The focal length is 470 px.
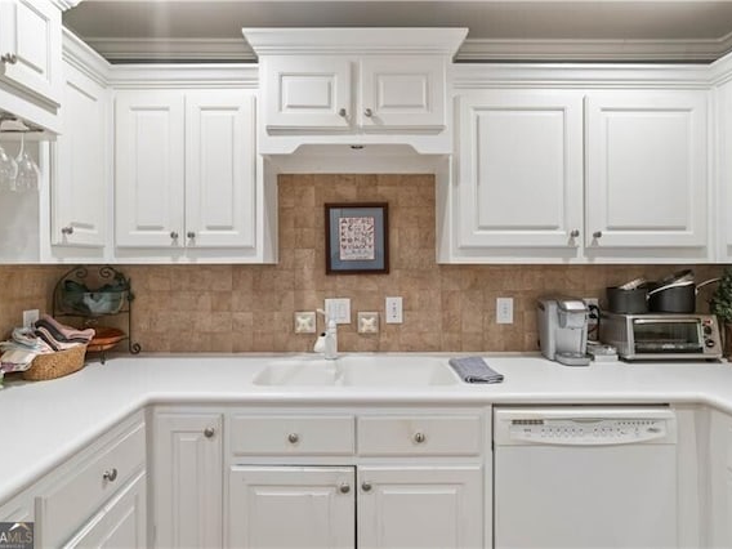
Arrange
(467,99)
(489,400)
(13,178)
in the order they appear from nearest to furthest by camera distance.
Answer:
(13,178) → (489,400) → (467,99)

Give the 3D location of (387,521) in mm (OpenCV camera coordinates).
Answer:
(76, 877, 1680)

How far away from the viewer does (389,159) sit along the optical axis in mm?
2283

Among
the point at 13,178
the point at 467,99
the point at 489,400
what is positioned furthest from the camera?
the point at 467,99

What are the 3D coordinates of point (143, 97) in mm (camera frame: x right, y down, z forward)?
(-951, -758, 2021)

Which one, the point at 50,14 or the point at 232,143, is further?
the point at 232,143

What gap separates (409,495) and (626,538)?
788 mm

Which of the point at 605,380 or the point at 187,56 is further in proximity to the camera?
the point at 187,56

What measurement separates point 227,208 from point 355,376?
96 cm

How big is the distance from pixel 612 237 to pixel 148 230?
1.99 meters

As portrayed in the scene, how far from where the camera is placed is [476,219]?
79.4 inches

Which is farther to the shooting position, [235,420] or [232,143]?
[232,143]

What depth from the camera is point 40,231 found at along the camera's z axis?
64.6 inches

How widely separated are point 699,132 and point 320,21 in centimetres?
174

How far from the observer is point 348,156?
226cm

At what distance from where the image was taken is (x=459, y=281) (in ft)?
7.72

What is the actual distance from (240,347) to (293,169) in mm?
915

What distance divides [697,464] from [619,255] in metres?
0.84

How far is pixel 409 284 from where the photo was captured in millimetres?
2352

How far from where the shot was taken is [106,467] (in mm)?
1394

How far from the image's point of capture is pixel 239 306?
2.35 meters

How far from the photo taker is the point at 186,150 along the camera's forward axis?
202 cm

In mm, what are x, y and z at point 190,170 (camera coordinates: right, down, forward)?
(-751, -443, 2017)
